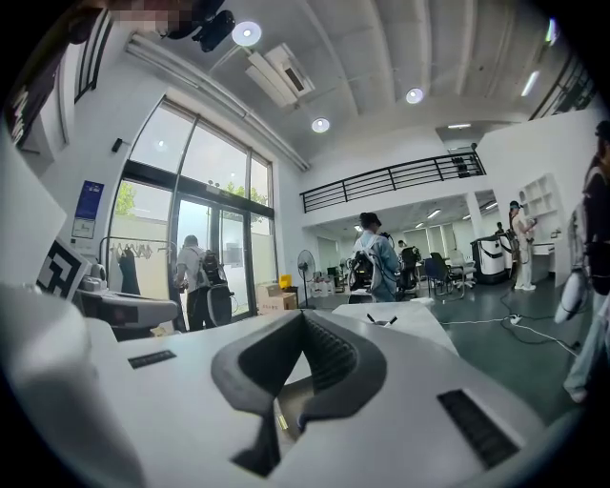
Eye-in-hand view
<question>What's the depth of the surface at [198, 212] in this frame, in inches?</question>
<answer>Around 87.0 in.</answer>
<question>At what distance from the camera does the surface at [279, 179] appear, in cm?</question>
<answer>Around 417.3 cm.</answer>
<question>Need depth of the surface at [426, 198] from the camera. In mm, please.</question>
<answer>Around 3003 mm.</answer>
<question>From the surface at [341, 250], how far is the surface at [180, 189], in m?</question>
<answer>Around 6.663 m.</answer>
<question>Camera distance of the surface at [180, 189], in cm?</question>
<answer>Around 187.7 cm.</answer>
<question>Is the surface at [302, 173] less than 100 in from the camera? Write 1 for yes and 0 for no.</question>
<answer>0</answer>
